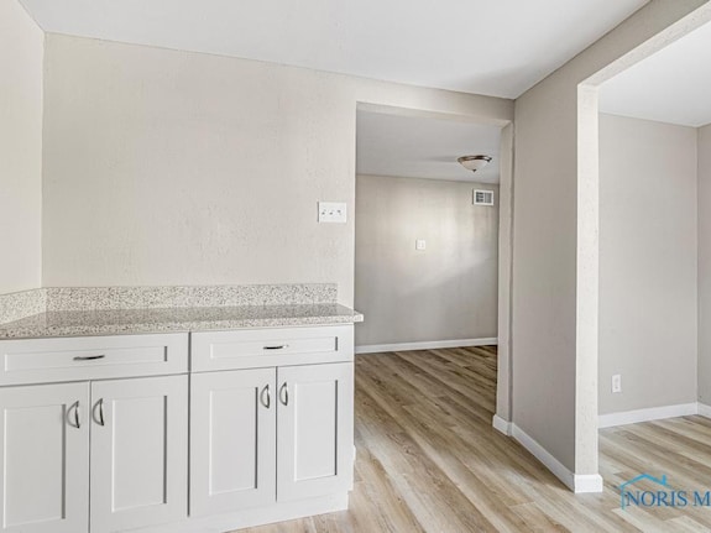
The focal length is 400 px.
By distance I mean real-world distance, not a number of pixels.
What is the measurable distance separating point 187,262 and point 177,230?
0.17 meters

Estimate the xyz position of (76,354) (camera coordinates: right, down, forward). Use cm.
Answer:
(-106, 33, 154)

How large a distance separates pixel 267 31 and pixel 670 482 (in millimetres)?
3077

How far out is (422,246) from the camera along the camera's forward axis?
5.25 meters

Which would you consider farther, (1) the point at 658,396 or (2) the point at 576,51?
(1) the point at 658,396

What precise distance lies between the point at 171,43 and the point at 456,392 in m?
3.29

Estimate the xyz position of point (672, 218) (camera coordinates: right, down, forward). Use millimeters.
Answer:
(2388, -363, 3046)

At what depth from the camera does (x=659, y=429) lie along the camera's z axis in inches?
111

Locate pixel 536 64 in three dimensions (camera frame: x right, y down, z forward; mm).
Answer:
(986, -1100, 2207)

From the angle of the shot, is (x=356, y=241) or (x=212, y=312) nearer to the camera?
(x=212, y=312)

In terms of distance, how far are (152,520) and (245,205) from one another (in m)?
1.47

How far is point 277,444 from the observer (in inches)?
69.7

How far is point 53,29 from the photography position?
190 centimetres

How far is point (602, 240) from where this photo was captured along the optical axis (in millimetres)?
2854

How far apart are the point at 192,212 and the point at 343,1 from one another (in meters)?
1.22

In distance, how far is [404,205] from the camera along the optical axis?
516 cm

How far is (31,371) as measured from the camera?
1.49 metres

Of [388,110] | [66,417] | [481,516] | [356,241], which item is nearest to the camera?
[66,417]

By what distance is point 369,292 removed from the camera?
504 centimetres

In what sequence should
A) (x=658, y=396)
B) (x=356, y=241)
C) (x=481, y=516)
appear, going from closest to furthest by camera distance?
(x=481, y=516) → (x=658, y=396) → (x=356, y=241)

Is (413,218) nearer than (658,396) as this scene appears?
No

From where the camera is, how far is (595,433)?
210 centimetres

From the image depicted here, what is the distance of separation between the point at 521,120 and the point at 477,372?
8.66 ft
